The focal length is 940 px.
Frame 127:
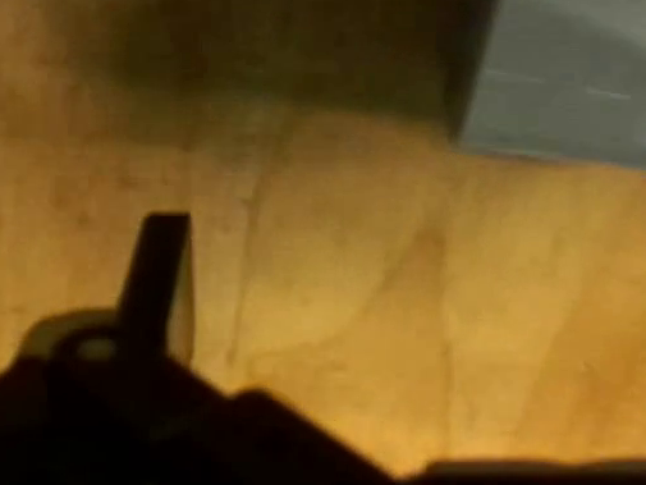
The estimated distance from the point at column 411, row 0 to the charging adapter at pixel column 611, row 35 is 1.6 in.
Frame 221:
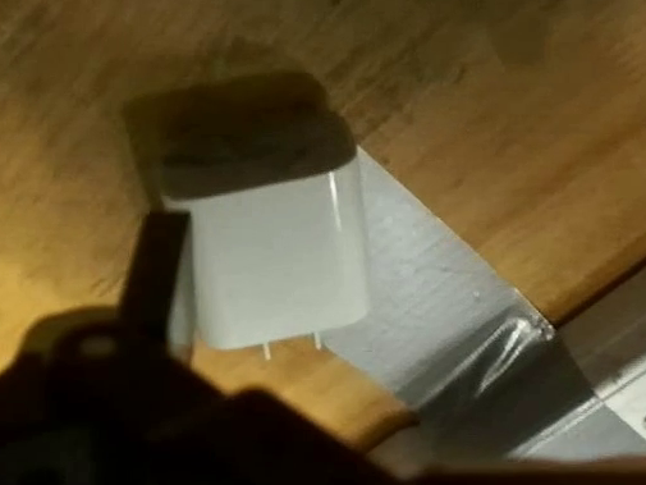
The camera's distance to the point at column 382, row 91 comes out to 8.5 in.
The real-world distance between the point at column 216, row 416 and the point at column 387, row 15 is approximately 5.2 in.
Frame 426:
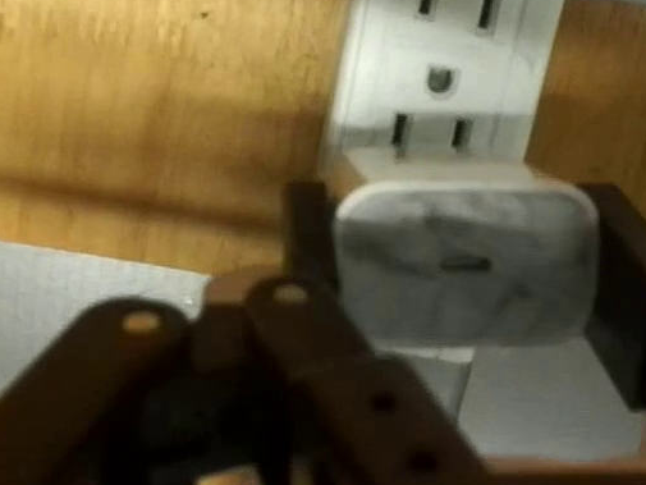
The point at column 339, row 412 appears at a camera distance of 3.7 in.
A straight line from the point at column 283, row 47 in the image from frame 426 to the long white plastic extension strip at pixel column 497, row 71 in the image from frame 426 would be 2.1 in long.
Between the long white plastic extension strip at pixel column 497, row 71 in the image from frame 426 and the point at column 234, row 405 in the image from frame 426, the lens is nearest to the point at column 234, row 405 in the image from frame 426.
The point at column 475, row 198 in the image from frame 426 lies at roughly 5.9 in from the camera.
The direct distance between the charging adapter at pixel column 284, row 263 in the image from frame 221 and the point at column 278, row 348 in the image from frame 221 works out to 2.2 in.
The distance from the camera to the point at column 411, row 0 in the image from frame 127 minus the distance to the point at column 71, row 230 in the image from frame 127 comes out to -1.4 in.
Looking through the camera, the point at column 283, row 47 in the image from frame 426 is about 9.1 in away.
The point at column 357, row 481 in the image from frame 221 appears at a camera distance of 3.3 in.
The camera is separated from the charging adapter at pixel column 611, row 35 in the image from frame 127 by 5.9 in.
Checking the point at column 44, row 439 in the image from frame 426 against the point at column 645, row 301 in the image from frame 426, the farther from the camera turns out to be the point at column 645, row 301 in the image from frame 426.
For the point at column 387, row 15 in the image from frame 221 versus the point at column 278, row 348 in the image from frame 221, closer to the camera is the point at column 387, row 15 in the image from frame 221.
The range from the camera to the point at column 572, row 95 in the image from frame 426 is 9.4 in.
